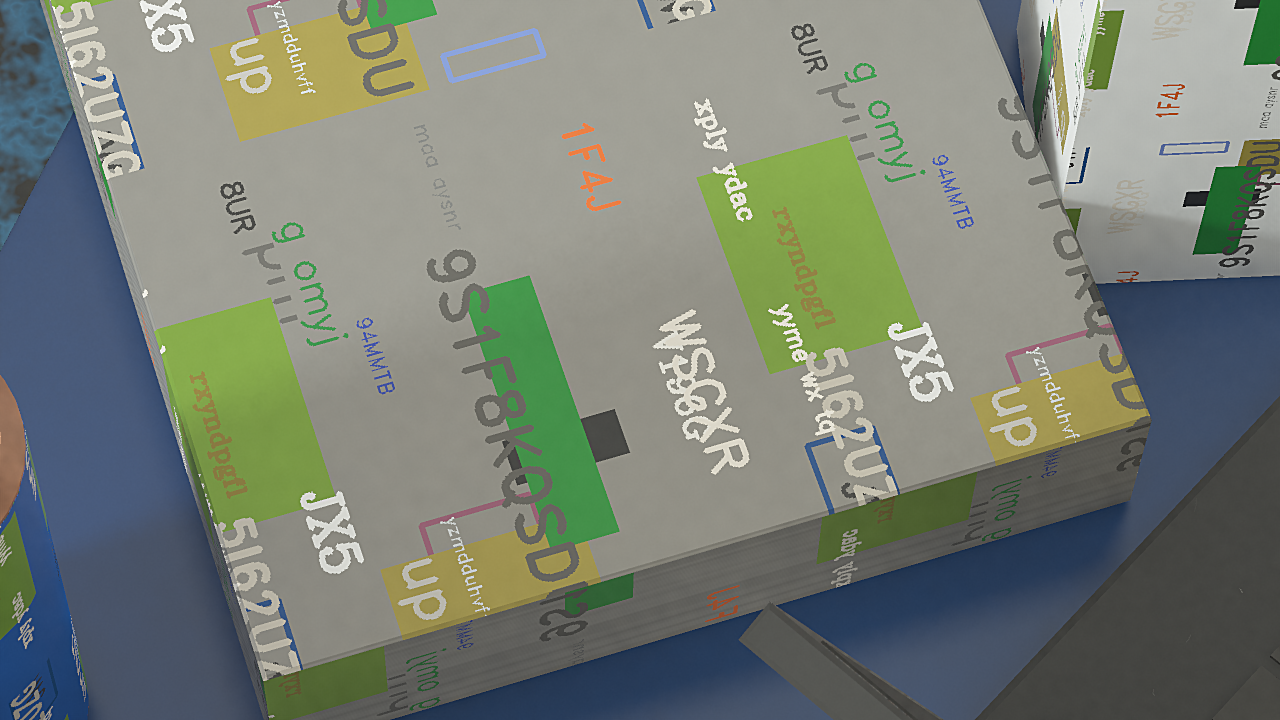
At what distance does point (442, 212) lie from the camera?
3.170ft

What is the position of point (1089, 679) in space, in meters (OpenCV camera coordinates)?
(0.092, 0.065, 0.955)

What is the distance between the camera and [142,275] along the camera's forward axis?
0.959 metres

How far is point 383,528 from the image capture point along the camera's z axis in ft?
3.068

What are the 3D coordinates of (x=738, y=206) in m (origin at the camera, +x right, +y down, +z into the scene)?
(0.020, -0.032, 0.968)

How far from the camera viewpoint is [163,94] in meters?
0.977

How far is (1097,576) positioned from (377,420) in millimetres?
156

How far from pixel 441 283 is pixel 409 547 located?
5.9cm

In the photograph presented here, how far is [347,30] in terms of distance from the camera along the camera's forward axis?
0.985 m

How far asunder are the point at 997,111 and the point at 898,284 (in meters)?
0.046

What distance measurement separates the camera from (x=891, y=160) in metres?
0.973

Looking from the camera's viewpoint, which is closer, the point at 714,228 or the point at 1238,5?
the point at 1238,5

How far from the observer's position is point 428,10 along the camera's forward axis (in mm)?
987

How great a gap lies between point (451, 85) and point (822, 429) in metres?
0.110

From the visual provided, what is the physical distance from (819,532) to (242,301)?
0.418 ft

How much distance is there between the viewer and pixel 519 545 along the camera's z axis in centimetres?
93.4

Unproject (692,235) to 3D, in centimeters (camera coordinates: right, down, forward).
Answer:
(1.1, -2.6, 96.5)

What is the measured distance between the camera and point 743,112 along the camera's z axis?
978mm

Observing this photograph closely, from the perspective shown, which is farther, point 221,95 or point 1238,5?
point 221,95

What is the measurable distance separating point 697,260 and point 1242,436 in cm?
12.2
